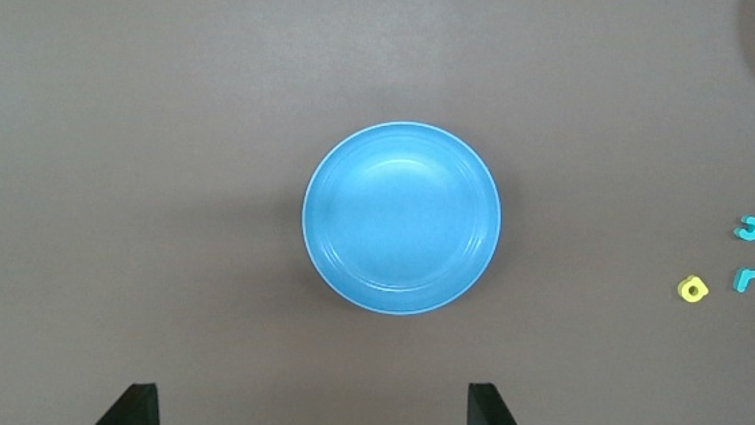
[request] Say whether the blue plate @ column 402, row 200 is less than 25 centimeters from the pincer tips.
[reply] Nope
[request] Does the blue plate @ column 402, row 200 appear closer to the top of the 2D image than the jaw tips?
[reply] Yep
